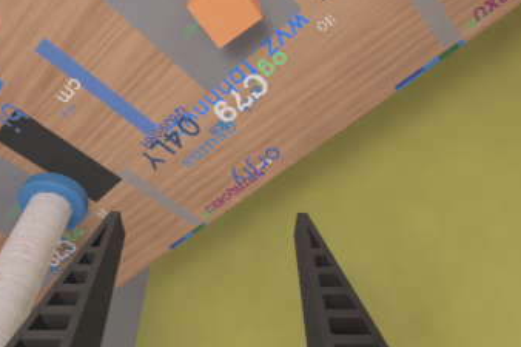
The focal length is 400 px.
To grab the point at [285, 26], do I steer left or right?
right
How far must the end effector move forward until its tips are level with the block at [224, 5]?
about 25.8 centimeters
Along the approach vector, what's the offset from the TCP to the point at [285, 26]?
about 30.6 centimeters
